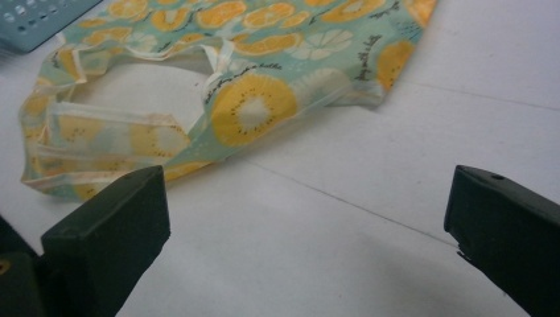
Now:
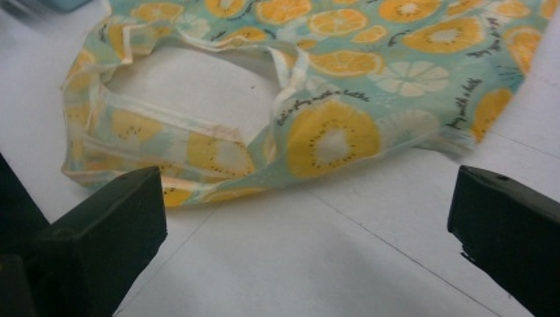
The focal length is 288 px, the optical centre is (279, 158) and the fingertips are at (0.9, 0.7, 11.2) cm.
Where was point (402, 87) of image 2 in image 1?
[312, 53]
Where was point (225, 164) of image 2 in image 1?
[166, 147]
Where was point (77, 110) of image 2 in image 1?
[37, 130]
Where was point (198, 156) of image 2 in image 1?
[141, 145]
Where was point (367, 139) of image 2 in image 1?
[284, 101]
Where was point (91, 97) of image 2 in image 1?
[47, 115]
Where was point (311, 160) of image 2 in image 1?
[236, 128]
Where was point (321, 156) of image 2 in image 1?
[245, 122]
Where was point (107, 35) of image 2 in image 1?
[59, 60]
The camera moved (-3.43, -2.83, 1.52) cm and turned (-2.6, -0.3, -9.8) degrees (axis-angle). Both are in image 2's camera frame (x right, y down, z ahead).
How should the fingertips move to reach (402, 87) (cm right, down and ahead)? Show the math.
Same point in image 1: (312, 53)
Lens distortion: small
Without the rotation = (312, 53) rotated by (2.6, 0.3, 9.8) degrees = (333, 45)
Shift in x = 333 - 402 = -69 px
Pixels from centre = 333 - 279 = 54 px
Depth = (focal length * move right - pixels from centre * move ahead) / shift = (288 * (-3.43) - 54 * 1.52) / (-69) = (-987.84 - 82.08) / (-69) = -1069.92 / (-69) = 15.5 cm
Right of the camera = (x - centre x) * depth / focal length = (402 - 279) * 15.5 / 288 = 6.6 cm
Down from the camera = (y - centre y) * depth / focal length = (87 - 158) * 15.5 / 288 = -3.8 cm
From the fingertips = (right, down, depth) - fingertips = (6.6, -3.8, 15.5) - (0.9, 0.7, 11.2) = (5.7, -4.5, 4.3) cm
Between the fingers? no
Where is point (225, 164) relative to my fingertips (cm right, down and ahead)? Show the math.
Same point in image 1: (166, 147)
Lens distortion: small
Without the rotation = (166, 147) rotated by (2.6, 0.3, 9.8) degrees = (172, 115)
Shift in x = 172 - 225 = -53 px
Pixels from centre = 172 - 279 = -107 px
Depth = (focal length * move right - pixels from centre * move ahead) / shift = (288 * (-3.43) - (-107) * 1.52) / (-53) = (-987.84 - (-162.64)) / (-53) = -825.2 / (-53) = 15.6 cm
Right of the camera = (x - centre x) * depth / focal length = (225 - 279) * 15.6 / 288 = -2.9 cm
Down from the camera = (y - centre y) * depth / focal length = (164 - 158) * 15.6 / 288 = 0.3 cm
From the fingertips = (right, down, depth) - fingertips = (-2.9, 0.3, 15.6) - (0.9, 0.7, 11.2) = (-3.8, -0.4, 4.4) cm
Between the fingers? no
